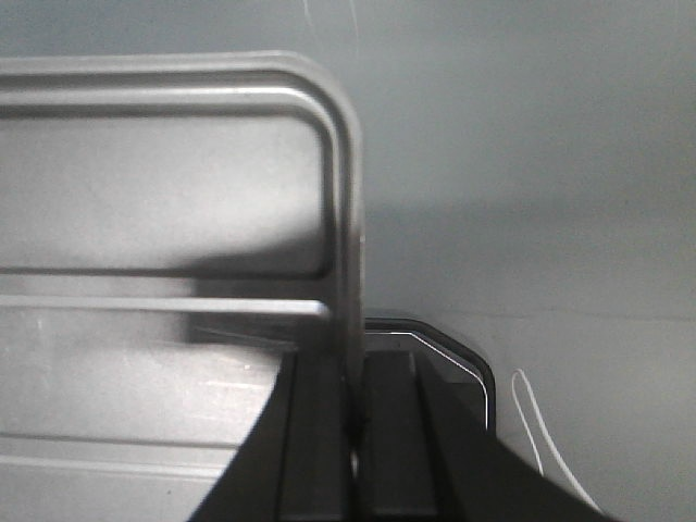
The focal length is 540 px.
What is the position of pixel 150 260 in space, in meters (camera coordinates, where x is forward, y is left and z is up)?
(0.119, 0.043, -0.004)

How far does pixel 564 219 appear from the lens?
3.331 feet

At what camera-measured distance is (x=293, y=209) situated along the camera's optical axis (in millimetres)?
125

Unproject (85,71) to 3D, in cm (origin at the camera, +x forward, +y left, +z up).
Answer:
(12.2, 5.9, 3.9)

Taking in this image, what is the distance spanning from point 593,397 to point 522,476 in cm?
98.6

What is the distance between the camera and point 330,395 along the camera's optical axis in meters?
0.099

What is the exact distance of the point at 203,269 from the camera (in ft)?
0.388

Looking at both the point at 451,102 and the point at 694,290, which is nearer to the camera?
the point at 694,290

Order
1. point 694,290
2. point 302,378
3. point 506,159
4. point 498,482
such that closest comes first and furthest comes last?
1. point 498,482
2. point 302,378
3. point 694,290
4. point 506,159

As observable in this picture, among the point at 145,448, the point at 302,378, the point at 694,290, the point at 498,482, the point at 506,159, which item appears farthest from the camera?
the point at 506,159

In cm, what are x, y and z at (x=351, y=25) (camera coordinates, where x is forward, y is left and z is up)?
(99.3, -0.9, 39.9)

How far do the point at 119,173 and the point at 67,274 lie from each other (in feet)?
0.088

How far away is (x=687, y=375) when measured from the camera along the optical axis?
2.945 feet

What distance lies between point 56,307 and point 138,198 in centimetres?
3.6

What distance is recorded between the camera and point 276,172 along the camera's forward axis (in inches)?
4.64

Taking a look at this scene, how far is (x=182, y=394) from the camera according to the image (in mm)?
124

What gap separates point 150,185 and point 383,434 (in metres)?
0.071

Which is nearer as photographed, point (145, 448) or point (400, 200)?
point (145, 448)

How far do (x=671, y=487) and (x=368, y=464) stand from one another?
1.256m

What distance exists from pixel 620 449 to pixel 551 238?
0.414 metres

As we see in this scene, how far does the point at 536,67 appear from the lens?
905 mm

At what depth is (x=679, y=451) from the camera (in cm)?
106.1

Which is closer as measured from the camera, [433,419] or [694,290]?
[433,419]
